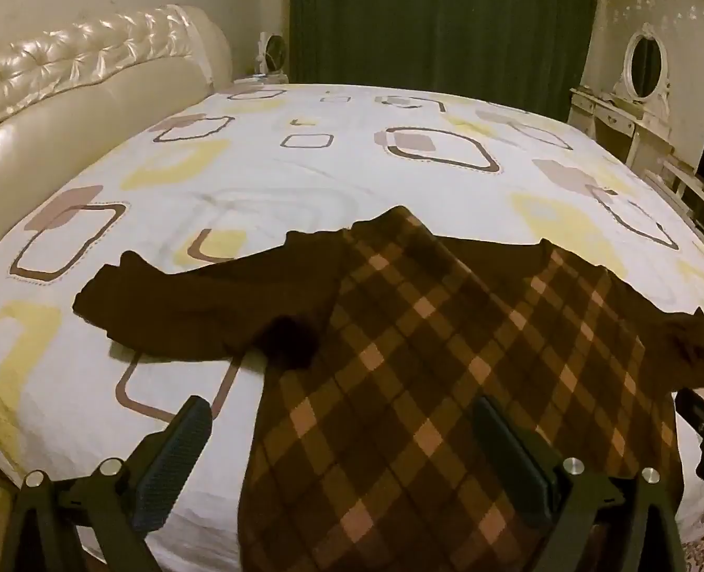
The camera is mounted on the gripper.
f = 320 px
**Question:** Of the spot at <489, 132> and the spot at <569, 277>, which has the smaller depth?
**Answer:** The spot at <569, 277>.

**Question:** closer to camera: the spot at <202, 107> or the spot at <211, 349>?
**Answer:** The spot at <211, 349>.

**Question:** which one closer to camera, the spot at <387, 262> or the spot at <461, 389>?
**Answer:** The spot at <461, 389>.

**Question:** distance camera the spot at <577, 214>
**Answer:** 45.2 centimetres.

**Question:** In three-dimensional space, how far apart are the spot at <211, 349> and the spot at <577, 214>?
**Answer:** 57.9 centimetres.

